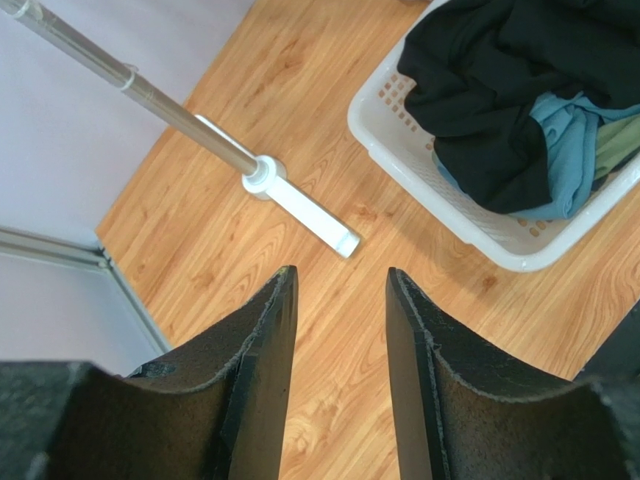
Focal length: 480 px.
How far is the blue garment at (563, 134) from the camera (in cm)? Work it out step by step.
True size ≈ 6.7 cm
Endpoints: (531, 110), (595, 159)
Size in pixels = sqrt((595 - 531)^2 + (159 - 110)^2) = 81 px
Distance = focal length * true size / size in pixels = 480 * 6.7 / 81 = 39.7 cm
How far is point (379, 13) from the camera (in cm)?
66.3
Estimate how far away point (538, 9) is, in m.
0.382
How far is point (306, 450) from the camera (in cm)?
54.5
